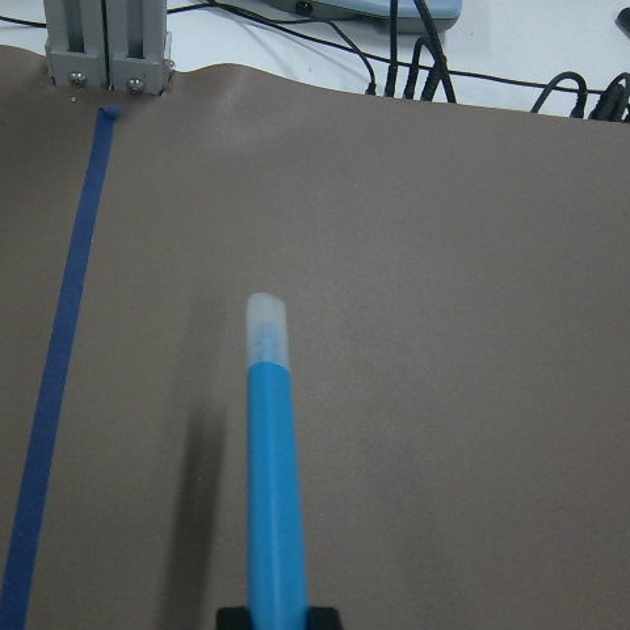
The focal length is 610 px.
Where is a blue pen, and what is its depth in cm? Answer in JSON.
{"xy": [277, 544], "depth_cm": 15.4}
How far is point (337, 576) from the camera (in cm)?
23.0
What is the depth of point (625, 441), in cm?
27.6
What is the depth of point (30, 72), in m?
0.360
